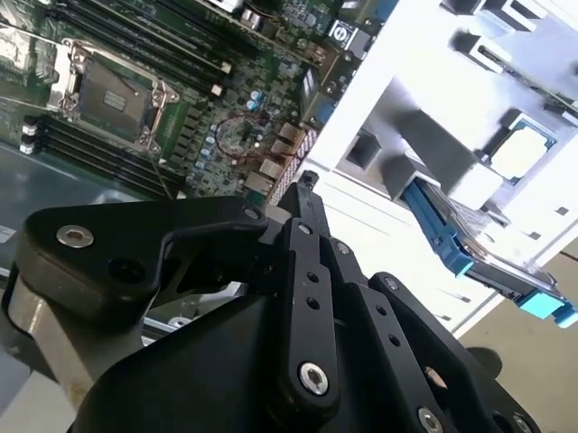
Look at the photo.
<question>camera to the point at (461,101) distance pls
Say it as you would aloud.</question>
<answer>Three hundred thirty-eight millimetres.</answer>
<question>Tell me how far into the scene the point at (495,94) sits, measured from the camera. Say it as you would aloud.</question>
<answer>Three hundred thirty-three millimetres.</answer>
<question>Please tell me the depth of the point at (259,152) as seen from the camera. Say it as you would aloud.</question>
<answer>Three hundred forty-five millimetres.</answer>
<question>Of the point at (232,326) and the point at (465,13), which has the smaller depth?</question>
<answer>The point at (232,326).</answer>
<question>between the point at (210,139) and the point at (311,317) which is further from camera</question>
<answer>The point at (210,139).</answer>
